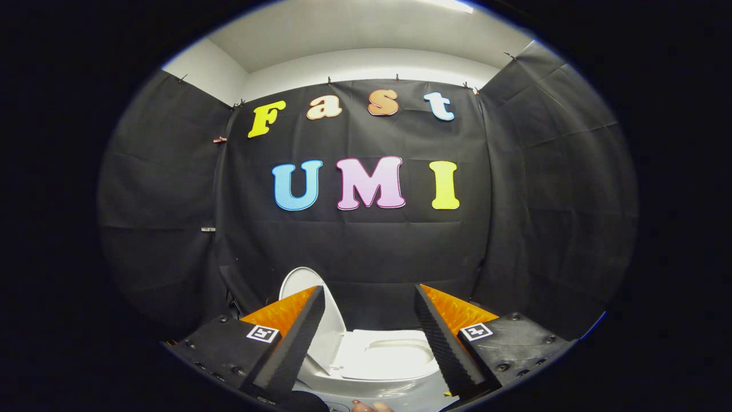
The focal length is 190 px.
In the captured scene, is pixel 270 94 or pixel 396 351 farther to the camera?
pixel 270 94

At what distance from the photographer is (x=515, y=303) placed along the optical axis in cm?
67.2

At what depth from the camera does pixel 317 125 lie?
1.02m

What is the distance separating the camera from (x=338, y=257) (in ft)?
3.06

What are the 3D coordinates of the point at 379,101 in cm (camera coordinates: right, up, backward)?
(5.4, 86.5, -105.2)

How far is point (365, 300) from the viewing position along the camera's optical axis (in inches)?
36.59

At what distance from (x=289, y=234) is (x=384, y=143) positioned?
78.2 cm

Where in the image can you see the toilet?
(388,357)

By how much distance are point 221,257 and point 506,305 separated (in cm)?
177.9

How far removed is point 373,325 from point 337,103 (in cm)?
163.6

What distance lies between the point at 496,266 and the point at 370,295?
2.469 feet

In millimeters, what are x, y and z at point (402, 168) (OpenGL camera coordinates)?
(166, 279, -975)

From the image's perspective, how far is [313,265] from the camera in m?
0.94

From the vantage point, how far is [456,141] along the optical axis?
1.01 m

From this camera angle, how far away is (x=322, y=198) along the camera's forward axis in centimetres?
95.3

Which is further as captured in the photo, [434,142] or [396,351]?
[434,142]

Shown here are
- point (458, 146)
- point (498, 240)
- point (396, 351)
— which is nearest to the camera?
point (396, 351)

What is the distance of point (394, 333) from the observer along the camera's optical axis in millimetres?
621
